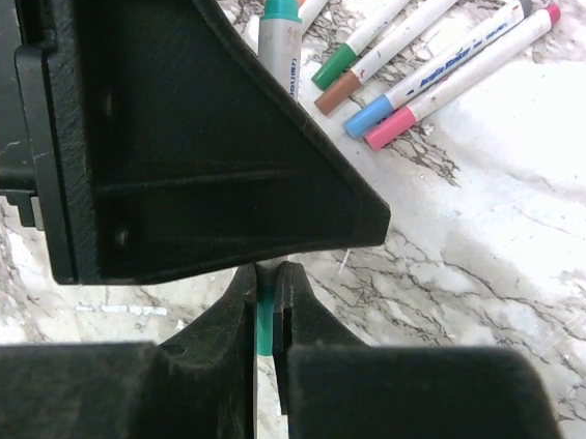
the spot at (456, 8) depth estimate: 24.5 cm
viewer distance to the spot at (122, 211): 9.7 cm
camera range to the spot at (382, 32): 25.9 cm
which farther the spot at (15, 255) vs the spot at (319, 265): the spot at (15, 255)
